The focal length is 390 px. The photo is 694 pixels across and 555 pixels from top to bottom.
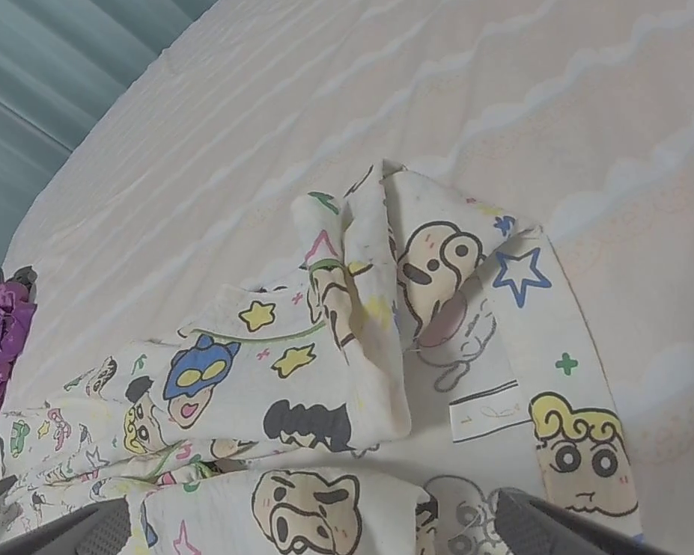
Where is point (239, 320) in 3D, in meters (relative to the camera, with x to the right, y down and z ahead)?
(-0.063, 0.025, 0.220)

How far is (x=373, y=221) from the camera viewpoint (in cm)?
15.4

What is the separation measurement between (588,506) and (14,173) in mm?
2073

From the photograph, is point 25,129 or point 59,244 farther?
point 25,129

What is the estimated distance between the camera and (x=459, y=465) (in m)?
0.14

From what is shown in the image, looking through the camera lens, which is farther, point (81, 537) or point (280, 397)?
point (280, 397)

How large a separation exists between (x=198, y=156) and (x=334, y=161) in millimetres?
220

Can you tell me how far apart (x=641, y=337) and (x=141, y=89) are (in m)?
1.16

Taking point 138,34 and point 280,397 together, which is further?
point 138,34

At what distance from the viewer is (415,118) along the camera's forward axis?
24.3cm

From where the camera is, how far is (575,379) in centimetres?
13.0

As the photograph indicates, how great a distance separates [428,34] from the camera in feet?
0.92

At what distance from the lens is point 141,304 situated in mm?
329

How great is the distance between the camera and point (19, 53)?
3.414 feet

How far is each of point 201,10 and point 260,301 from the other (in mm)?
1462

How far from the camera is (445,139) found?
0.727 ft

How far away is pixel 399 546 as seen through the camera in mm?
103

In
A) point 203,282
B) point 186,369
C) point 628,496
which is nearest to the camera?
point 628,496

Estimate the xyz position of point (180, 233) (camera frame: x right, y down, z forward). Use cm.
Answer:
(-15.7, -4.3, 34.6)

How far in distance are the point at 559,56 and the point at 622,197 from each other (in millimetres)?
111

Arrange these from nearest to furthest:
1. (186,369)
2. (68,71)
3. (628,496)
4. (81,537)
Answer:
1. (81,537)
2. (628,496)
3. (186,369)
4. (68,71)

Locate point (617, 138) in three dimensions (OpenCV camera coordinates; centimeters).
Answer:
(13.0, -6.7, 16.3)

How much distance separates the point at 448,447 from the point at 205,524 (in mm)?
105
